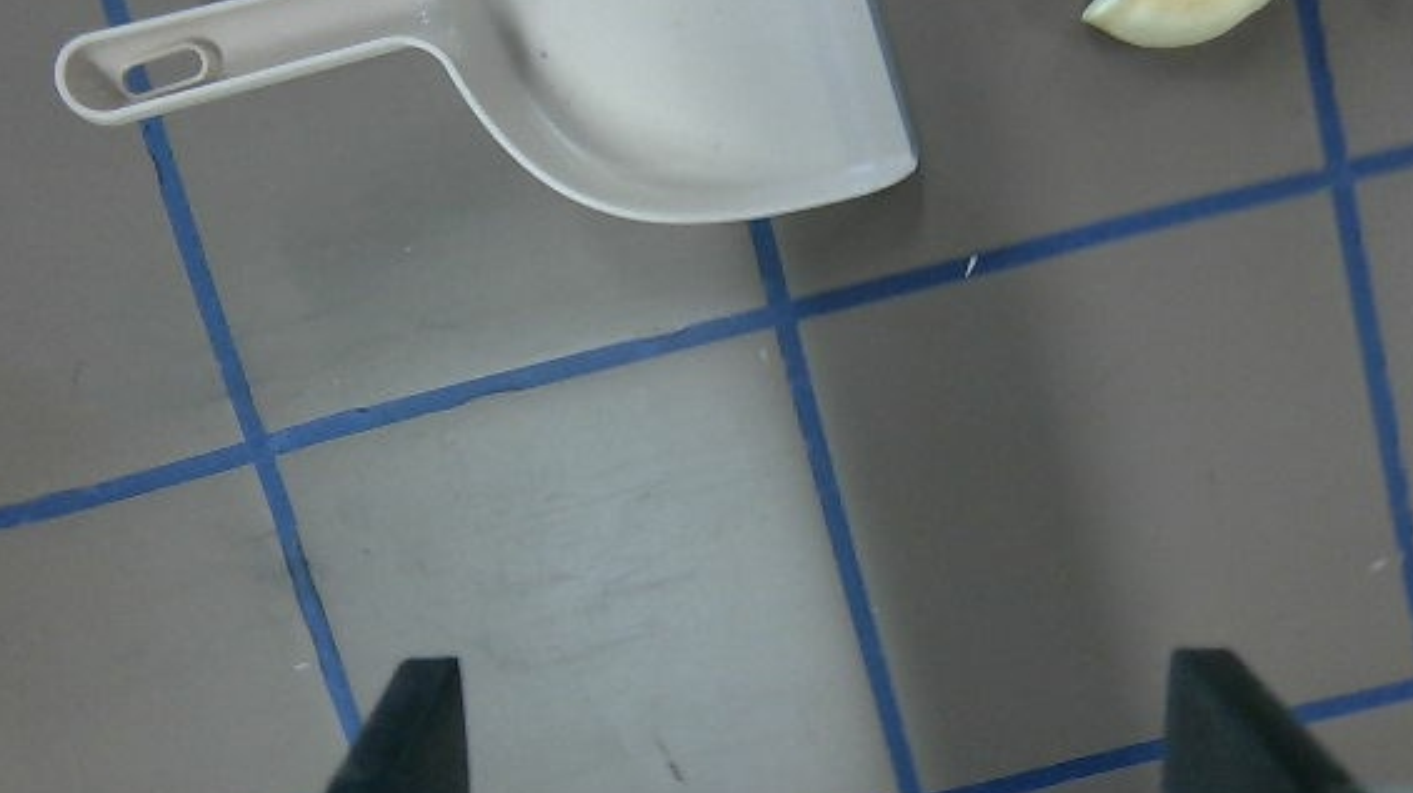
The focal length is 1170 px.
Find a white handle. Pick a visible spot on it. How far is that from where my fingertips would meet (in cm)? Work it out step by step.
Where the fingertips would meet: pixel (814, 666), depth: about 15.9 cm
White handle: pixel (156, 66), depth: about 45.5 cm
Forward = object depth - fingertip depth = 45.5 - 15.9 = 29.6 cm
Right of the fingertips: about -23.5 cm
Down from the fingertips: about -16.2 cm
Distance = sqrt(forward^2 + right^2 + down^2) = sqrt(29.6^2 + (-23.5)^2 + (-16.2)^2) = 41.1 cm
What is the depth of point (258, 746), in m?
0.537
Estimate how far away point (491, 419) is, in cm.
51.2
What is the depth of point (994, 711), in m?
0.527
